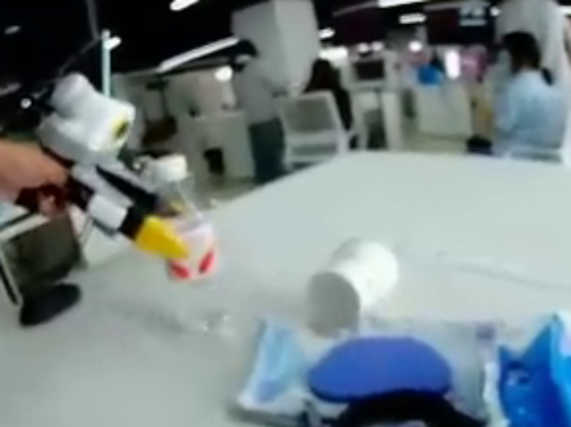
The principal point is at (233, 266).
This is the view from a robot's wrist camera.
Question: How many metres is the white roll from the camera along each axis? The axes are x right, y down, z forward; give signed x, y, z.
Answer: [0.084, 0.011, 0.330]

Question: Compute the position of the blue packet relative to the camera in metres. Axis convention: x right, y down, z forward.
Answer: [0.180, 0.078, 0.188]

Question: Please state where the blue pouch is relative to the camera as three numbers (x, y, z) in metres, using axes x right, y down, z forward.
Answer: [0.098, 0.077, 0.301]

